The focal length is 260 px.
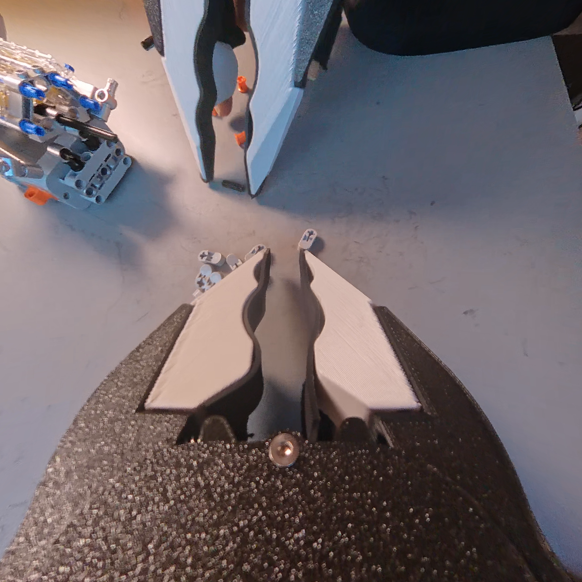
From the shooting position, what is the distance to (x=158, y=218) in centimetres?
17.6

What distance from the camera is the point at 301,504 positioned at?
0.046 meters

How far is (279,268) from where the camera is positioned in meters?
0.165

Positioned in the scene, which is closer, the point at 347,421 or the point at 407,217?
the point at 347,421

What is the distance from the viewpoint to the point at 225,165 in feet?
0.605

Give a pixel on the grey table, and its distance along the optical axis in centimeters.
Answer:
(417, 206), 17.2 centimeters

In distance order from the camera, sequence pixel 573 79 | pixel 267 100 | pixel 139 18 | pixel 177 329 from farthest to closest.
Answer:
1. pixel 573 79
2. pixel 139 18
3. pixel 267 100
4. pixel 177 329

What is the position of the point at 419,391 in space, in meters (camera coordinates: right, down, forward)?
(0.033, 0.025, 0.069)

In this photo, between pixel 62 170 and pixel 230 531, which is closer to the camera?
pixel 230 531

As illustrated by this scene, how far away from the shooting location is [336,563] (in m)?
0.041

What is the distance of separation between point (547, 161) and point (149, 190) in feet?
0.893

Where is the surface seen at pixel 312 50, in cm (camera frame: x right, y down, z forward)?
(1.0, -11.0, 11.7)

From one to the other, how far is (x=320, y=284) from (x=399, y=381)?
0.159ft

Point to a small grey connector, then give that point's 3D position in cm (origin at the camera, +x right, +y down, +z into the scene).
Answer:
(309,238), at (1.2, -3.4, 16.7)

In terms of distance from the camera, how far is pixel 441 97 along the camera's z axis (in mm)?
192

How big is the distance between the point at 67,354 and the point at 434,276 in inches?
8.78

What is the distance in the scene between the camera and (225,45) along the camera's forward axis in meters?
0.152

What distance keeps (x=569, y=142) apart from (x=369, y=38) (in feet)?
0.534

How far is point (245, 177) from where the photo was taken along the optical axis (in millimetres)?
182
